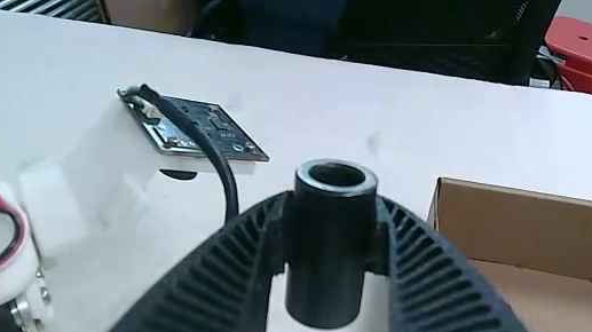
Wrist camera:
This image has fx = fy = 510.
For the upright black cylindrical sleeve, the width is 1 inch.
Between the upright black cylindrical sleeve and the brown cardboard box, the greater distance from the camera belongs to the brown cardboard box.
